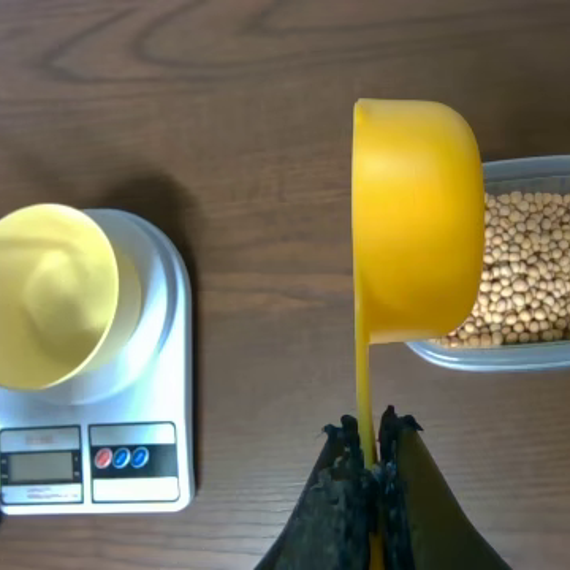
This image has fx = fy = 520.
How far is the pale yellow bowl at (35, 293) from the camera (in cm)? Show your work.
Real size ≈ 11.7 cm
Edges: (36, 205), (36, 388)
Size in the image = 388 − 205 = 183 px
Distance = focal length × real size / size in the image = 520 × 11.7 / 183 = 33.2 cm
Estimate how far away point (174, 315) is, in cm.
36.7
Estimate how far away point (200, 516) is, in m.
0.361
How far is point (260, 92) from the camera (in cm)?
41.9
